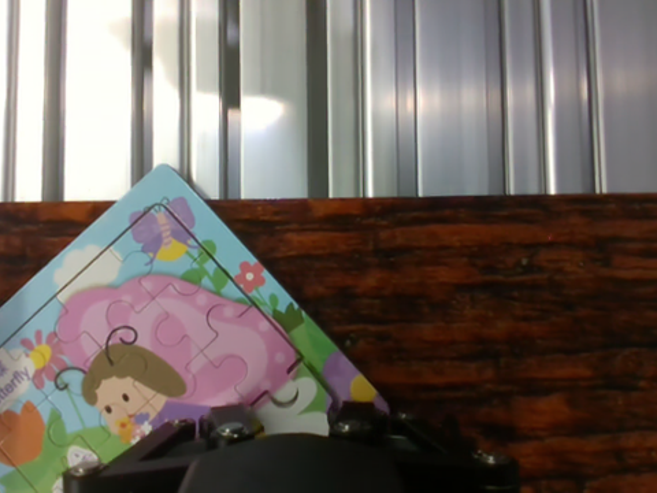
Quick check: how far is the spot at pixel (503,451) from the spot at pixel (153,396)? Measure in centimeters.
about 15.1 centimeters
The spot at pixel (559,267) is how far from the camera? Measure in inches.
about 10.8 inches
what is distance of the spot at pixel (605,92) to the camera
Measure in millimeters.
about 280 millimeters
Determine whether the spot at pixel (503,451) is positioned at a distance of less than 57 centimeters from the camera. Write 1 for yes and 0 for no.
1
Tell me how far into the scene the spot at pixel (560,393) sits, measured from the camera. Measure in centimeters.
about 27.0 centimeters
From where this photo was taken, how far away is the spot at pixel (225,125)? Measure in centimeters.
about 27.8 centimeters
